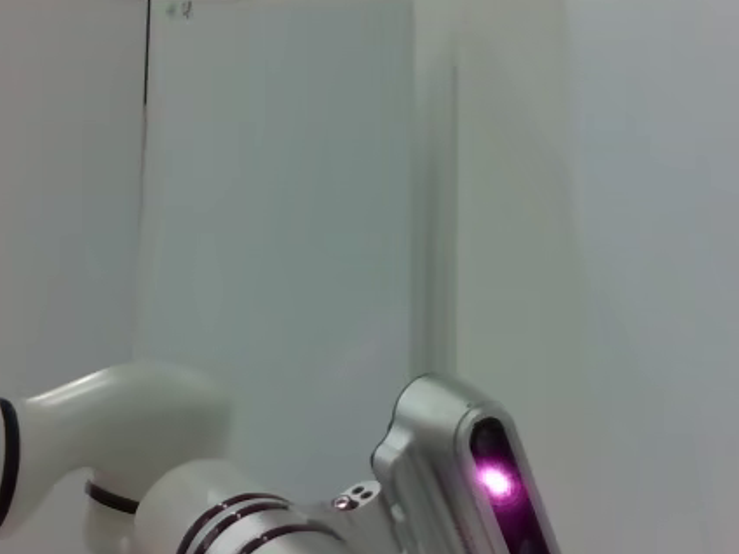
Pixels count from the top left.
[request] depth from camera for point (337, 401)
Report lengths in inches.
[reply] ~53.1 in
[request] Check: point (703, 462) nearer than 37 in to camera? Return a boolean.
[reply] true
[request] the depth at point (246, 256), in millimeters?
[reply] ~1396 mm
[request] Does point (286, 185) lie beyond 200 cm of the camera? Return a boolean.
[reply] false
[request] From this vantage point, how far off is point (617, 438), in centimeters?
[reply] ~82.6 cm
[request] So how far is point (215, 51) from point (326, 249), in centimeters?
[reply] ~31.8 cm
